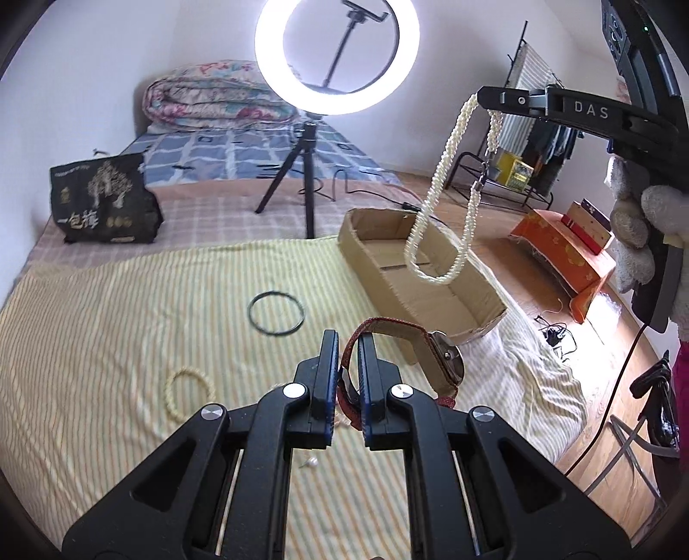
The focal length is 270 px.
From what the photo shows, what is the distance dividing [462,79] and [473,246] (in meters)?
1.39

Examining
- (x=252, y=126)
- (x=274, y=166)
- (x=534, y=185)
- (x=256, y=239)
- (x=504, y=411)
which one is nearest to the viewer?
(x=504, y=411)

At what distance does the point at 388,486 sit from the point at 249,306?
0.26 m

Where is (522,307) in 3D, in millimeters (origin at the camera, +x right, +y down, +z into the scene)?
(834, 170, 1044)

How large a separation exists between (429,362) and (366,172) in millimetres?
807

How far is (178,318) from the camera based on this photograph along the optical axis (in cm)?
27.2

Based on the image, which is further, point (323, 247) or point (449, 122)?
point (449, 122)

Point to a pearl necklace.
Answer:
(431, 205)

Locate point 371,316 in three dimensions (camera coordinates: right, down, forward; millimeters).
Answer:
(34, 60, 353)

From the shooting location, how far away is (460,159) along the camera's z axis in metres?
1.84

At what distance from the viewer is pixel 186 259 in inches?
13.40

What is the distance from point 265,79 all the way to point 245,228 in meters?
0.25

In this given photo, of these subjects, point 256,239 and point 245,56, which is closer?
point 256,239

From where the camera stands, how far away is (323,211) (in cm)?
54.4

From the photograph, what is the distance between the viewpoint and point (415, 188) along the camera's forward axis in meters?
1.80

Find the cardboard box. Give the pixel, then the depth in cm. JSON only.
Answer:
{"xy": [474, 297], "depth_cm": 39.2}

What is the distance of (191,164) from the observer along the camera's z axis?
608mm

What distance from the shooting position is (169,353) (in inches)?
9.30

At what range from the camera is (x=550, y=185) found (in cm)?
191.6

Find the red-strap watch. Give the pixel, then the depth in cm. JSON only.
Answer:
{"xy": [431, 358], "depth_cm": 12.5}
